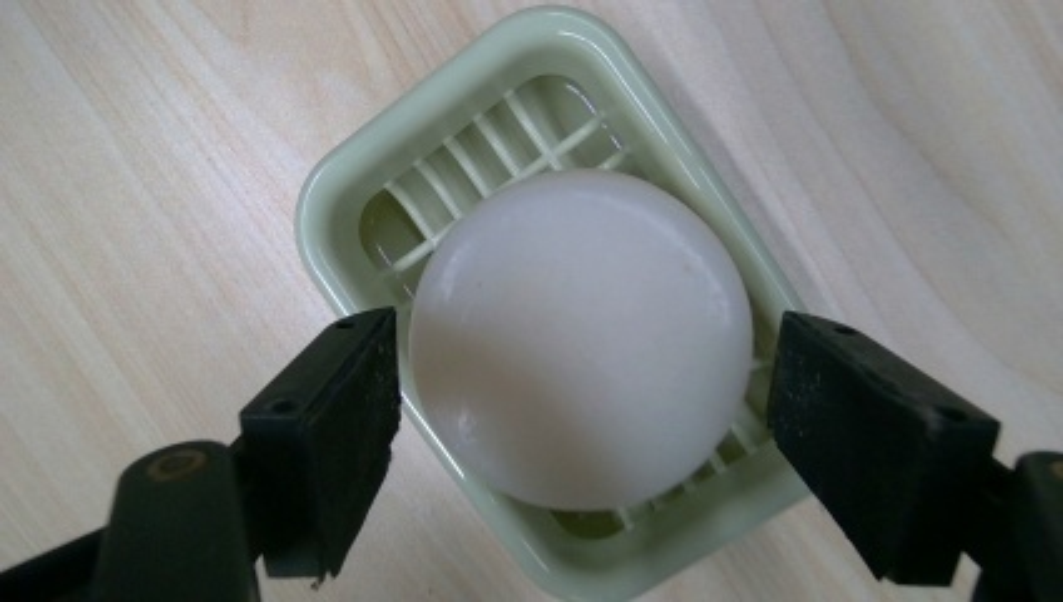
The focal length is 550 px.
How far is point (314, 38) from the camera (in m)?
0.148
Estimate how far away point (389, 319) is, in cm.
9.1
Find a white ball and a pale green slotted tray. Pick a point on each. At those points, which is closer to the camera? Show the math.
White ball: pixel (580, 329), depth ≈ 9.6 cm
Pale green slotted tray: pixel (540, 104), depth ≈ 12.9 cm
Depths: 9.6 < 12.9
Closer: white ball
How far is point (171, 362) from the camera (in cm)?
16.2
